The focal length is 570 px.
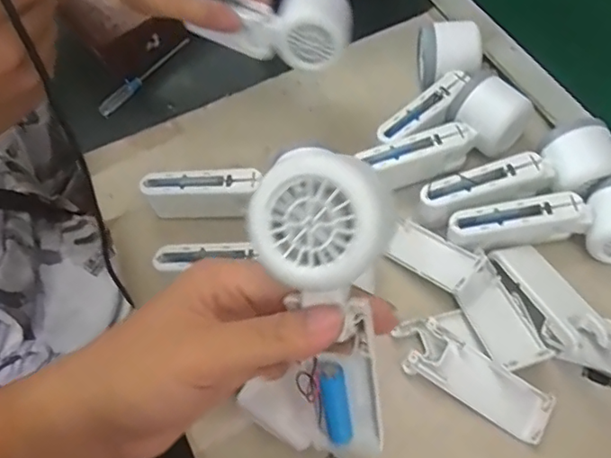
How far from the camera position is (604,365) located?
396 millimetres

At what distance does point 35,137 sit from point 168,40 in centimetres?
28.5

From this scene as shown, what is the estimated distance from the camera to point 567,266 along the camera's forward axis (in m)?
0.454

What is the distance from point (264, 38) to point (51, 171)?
1.508 feet

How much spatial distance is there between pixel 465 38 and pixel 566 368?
0.301 m

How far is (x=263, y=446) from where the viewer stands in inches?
15.87

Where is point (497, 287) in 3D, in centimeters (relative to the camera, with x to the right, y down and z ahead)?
(15.2, 4.6, 44.2)

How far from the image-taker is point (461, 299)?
43.8 cm

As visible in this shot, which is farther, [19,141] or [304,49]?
[19,141]

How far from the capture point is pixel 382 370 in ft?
1.361

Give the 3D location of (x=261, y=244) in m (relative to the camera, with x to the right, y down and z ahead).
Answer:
(-0.018, 0.006, 0.238)

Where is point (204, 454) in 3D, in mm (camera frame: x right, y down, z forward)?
(-71, 161, 402)

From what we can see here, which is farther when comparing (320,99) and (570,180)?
(320,99)

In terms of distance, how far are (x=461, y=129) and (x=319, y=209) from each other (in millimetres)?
292

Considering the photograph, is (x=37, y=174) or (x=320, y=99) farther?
(x=37, y=174)

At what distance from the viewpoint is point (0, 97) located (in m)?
0.391

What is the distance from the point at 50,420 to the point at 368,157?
0.316m

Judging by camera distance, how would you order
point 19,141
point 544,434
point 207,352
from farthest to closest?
point 19,141 → point 544,434 → point 207,352

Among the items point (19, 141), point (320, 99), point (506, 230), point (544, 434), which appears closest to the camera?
point (544, 434)

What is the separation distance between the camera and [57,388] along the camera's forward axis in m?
0.253

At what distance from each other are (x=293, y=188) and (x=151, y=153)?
14.13 inches

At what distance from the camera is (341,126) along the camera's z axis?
1.920ft

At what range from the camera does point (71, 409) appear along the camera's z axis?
0.246 meters
